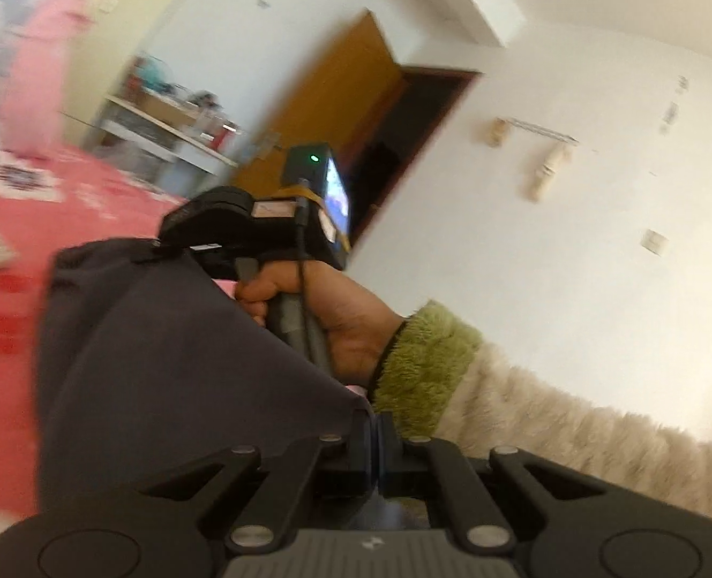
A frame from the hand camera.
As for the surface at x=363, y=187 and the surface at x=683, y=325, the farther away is the surface at x=363, y=187.
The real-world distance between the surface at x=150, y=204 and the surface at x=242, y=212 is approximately 0.87m.
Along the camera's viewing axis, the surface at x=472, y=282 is 1.78m out.
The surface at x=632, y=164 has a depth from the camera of 1.41m.
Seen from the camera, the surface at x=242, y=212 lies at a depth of 0.23m.
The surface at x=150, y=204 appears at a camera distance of 0.94m.
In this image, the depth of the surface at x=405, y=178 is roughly 2.32m.
